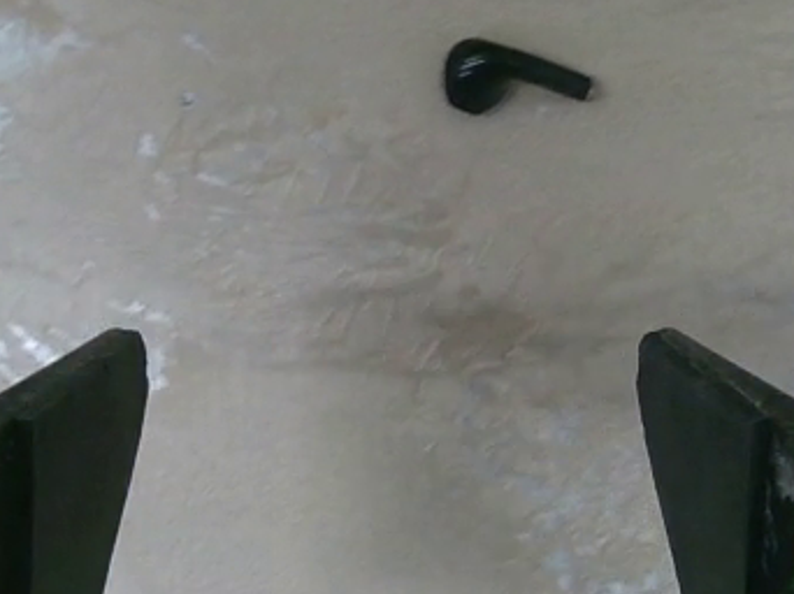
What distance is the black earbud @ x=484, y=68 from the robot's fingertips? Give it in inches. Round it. 3 in
